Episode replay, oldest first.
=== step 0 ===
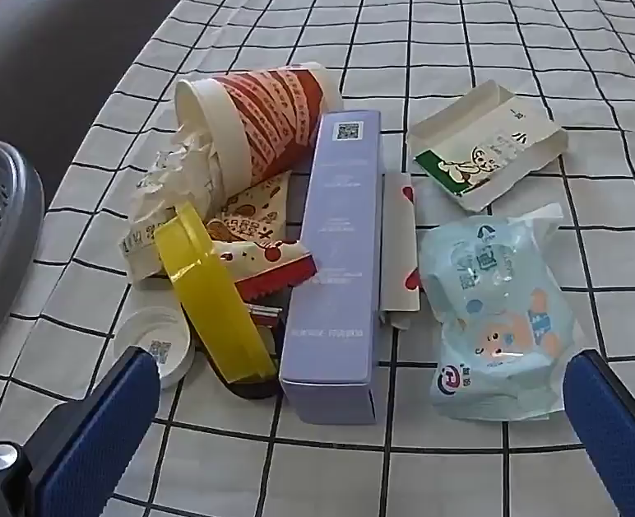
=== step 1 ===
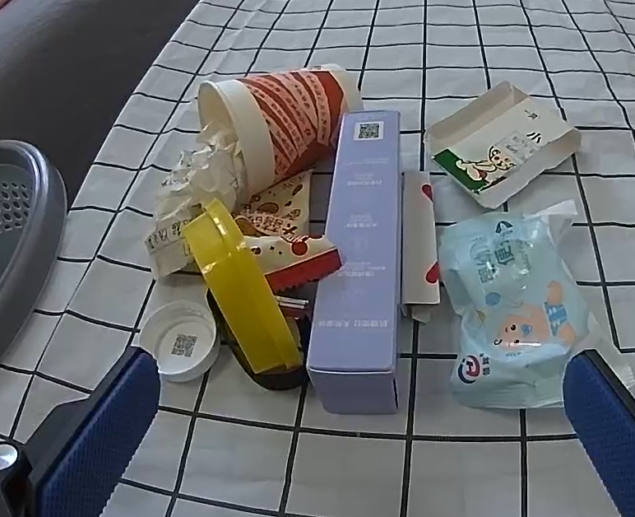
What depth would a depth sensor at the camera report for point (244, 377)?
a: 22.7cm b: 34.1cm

a

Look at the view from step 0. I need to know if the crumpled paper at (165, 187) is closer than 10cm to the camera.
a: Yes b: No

b

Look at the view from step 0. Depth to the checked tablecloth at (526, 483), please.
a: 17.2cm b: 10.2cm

a

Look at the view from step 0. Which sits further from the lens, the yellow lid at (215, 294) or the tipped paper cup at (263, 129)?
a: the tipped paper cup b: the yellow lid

a

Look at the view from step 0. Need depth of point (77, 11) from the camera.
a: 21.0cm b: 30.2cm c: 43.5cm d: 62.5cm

d

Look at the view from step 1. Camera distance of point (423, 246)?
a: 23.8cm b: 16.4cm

a

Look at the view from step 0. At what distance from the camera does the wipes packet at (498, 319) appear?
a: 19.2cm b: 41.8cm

a

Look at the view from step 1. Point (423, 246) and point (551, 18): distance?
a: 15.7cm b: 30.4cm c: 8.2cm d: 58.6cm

b

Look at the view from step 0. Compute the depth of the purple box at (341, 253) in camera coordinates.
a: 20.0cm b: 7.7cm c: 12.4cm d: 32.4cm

a

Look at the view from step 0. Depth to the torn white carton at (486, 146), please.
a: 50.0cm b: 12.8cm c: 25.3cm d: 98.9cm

c

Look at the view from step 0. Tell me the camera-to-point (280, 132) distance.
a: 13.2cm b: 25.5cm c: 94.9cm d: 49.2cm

b

